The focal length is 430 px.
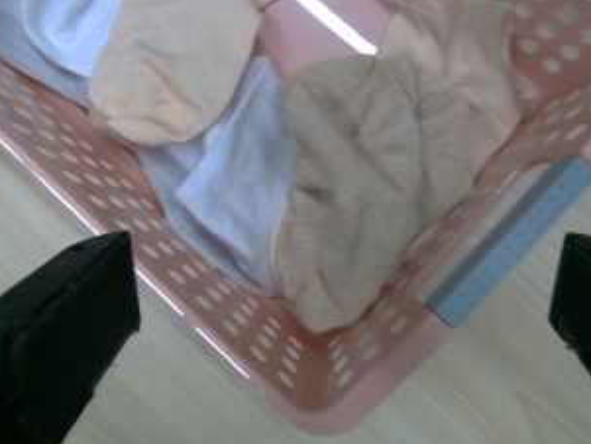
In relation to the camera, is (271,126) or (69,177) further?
(271,126)

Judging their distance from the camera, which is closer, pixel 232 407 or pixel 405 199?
pixel 405 199

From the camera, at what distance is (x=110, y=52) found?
22.7 cm

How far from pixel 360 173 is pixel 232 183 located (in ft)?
0.211

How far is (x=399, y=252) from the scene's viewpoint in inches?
8.59

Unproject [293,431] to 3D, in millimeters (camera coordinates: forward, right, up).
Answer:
(240, -1, -118)

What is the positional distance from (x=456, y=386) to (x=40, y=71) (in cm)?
29.3

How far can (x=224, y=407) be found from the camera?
0.242 metres

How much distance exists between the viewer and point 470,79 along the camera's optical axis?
0.735 feet

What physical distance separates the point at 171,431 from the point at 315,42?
235mm

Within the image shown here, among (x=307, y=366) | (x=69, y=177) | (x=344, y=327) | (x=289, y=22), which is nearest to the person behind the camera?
(x=69, y=177)

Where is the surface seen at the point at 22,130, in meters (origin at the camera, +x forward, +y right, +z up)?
(0.180, -0.115, 0.039)

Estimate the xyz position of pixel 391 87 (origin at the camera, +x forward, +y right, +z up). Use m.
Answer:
(0.219, 0.050, 0.070)

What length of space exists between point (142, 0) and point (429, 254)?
203mm

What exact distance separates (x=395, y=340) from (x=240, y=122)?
12.7 centimetres

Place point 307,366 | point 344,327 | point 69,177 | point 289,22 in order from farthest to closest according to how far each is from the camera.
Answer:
1. point 289,22
2. point 344,327
3. point 307,366
4. point 69,177

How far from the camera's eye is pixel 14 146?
0.163 m

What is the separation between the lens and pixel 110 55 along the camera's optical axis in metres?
0.225

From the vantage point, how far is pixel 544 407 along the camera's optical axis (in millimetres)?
234

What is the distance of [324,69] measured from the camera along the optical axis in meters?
0.232

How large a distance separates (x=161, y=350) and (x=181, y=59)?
6.27 inches

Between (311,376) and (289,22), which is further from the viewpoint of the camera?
(289,22)

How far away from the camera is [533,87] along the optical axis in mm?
231
